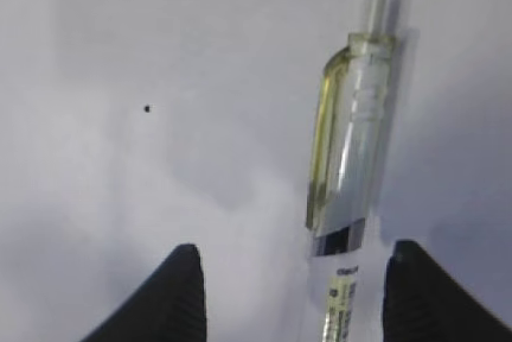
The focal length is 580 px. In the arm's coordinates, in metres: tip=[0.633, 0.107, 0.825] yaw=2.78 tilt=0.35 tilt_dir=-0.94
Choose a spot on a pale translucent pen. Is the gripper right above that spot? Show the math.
Pale translucent pen: pixel (350, 122)
Where the gripper would land: (311, 224)
Offset right in the picture ≈ 0.008 m
Offset up in the picture ≈ 0.024 m
Picture right, in the arm's axes = (cos(yaw), sin(yaw)) = (cos(2.78), sin(2.78)) = (-0.935, 0.354)
Picture up, in the arm's axes = (-sin(yaw), cos(yaw)) = (-0.354, -0.935)
Move = offset right × picture right + offset up × picture up = 0.008 × (-0.935, 0.354) + 0.024 × (-0.354, -0.935) = (-0.016, -0.020) m
Goal = tip + move = (0.633, 0.107) + (-0.016, -0.020) = (0.617, 0.087) m
Distance to move = √((-0.016)² + (-0.020)²) = 0.026 m
Lined up (within 0.02 m)? 0.026 ≥ 0.02, so no
